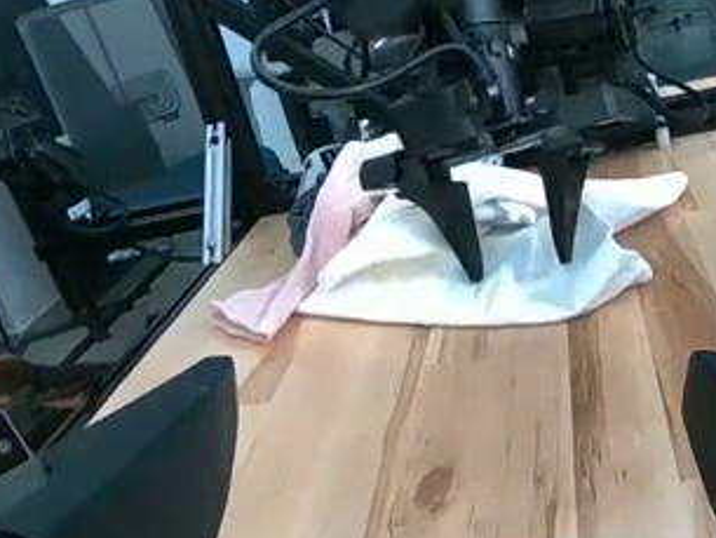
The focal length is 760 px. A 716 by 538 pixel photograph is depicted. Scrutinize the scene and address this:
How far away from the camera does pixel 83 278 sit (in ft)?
2.97

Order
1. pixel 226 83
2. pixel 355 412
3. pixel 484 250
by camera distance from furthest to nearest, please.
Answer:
pixel 226 83 → pixel 484 250 → pixel 355 412

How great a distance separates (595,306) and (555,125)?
112 mm

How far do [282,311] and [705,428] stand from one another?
0.49m

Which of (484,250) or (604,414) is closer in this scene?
(604,414)

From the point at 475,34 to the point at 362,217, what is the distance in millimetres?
202

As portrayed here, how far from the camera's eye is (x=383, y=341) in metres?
0.51

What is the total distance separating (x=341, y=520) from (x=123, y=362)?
0.994ft

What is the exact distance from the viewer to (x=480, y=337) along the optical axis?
1.550 ft

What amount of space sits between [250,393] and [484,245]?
193 mm

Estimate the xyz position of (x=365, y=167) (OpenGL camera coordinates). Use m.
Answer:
(0.006, 0.069, -0.520)

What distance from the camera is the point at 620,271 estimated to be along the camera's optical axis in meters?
0.47

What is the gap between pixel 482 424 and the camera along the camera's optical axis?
1.296ft

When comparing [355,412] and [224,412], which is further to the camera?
[355,412]

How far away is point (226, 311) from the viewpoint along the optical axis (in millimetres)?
596

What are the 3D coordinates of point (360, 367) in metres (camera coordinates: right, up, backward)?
(0.002, -0.062, -0.483)

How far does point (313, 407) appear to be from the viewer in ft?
1.50

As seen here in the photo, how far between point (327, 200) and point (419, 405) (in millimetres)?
247

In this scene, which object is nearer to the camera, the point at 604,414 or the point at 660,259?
the point at 604,414

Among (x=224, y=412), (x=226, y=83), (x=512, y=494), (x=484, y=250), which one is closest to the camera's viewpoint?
(x=224, y=412)

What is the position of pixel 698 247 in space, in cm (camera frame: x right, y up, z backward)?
(22.4, 1.4, -49.0)

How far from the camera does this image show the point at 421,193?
0.50 metres

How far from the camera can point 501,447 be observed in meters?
0.37
